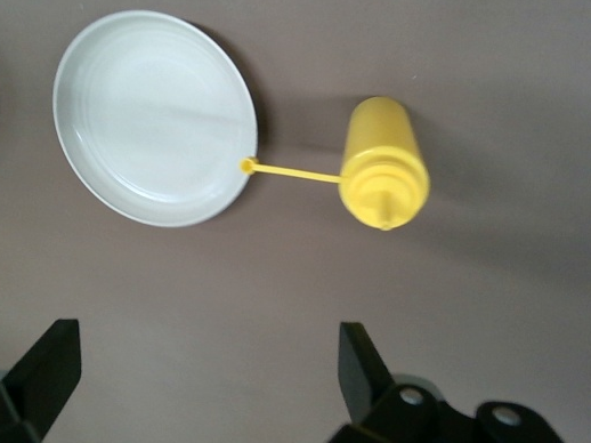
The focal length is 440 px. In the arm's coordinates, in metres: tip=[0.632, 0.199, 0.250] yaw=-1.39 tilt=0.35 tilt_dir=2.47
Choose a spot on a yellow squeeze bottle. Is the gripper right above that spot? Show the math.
Yellow squeeze bottle: pixel (383, 185)
Where the gripper would land: (303, 145)
Offset right in the picture ≈ 0.061 m
Offset up in the picture ≈ 0.024 m, after correcting for the viewing angle (in raw pixels, the point is below the landing spot)
Picture right, in the arm's axes = (cos(yaw), sin(yaw)) = (cos(-1.39), sin(-1.39)) = (0.180, -0.984)
Picture up, in the arm's axes = (-sin(yaw), cos(yaw)) = (0.984, 0.180)
Move = offset right · picture right + offset up · picture up = 0.061 · (0.180, -0.984) + 0.024 · (0.984, 0.180) = (0.035, -0.056) m
Target = tip + move = (0.632, 0.199) + (0.035, -0.056) = (0.667, 0.143) m
Length of the move = √(0.035² + (-0.056)²) = 0.066 m
Lined up (within 0.02 m)? 0.066 ≥ 0.02, so no
